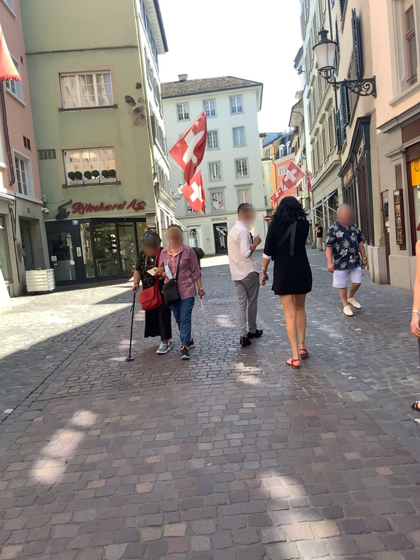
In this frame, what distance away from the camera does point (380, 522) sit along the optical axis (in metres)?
2.11

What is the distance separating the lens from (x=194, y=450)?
2.93 metres

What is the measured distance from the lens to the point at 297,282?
462 centimetres

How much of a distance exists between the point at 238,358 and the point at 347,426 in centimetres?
194

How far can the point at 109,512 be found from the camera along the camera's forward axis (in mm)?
2338

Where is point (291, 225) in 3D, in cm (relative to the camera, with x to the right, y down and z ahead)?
(79, -52, 460)

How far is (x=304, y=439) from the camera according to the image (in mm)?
2986

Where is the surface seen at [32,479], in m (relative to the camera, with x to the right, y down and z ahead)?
(-1.06, 1.19, 2.77)

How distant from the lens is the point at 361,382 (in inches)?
158

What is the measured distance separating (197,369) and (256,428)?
5.17 ft

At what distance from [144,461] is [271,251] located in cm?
254

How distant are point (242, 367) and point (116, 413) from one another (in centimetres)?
146

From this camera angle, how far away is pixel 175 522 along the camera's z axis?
7.21ft

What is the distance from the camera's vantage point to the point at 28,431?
352cm

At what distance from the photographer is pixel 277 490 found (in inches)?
95.1

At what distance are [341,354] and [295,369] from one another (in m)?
0.67

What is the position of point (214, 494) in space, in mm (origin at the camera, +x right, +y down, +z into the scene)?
(18, 1122, 2414)
